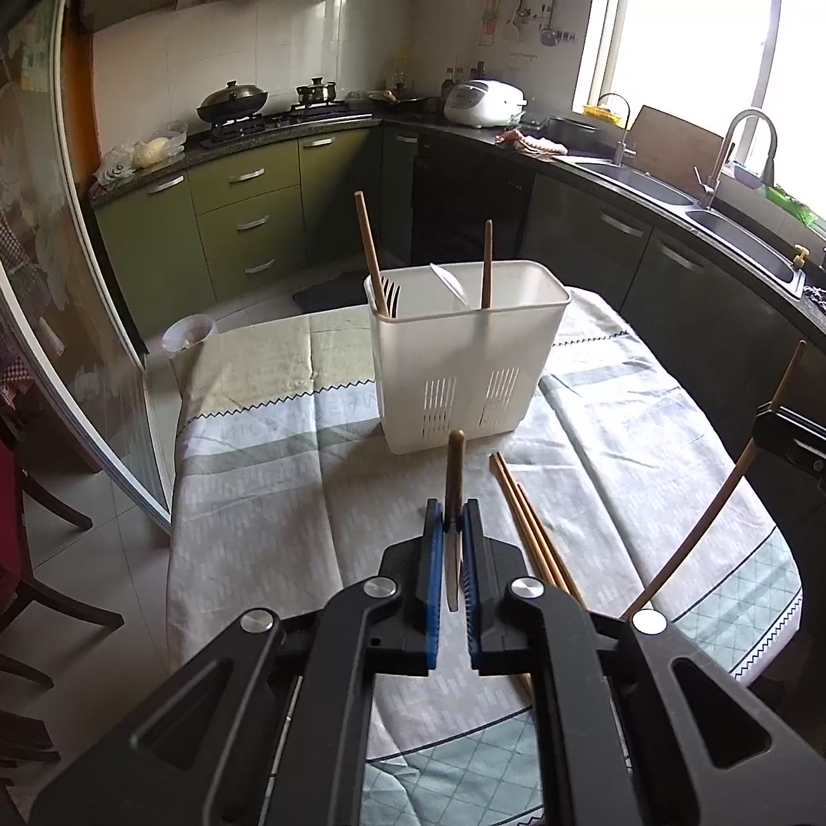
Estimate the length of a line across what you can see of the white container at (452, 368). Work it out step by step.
Physical size ≈ 13.6 cm
Opposite edges: (374, 364), (552, 344)
Size in pixels = √((552 - 374)² + (364 - 344)²) = 179 px
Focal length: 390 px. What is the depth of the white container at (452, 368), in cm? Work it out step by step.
Depth = focal length × physical size / size in pixels = 390 × 13.6 / 179 = 29.6 cm
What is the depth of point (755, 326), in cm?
68.3
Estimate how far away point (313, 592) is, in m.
0.269
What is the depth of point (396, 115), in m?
1.374
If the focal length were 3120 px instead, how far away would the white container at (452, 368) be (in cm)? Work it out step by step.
Depth = focal length × physical size / size in pixels = 3120 × 13.6 / 179 = 237.1 cm
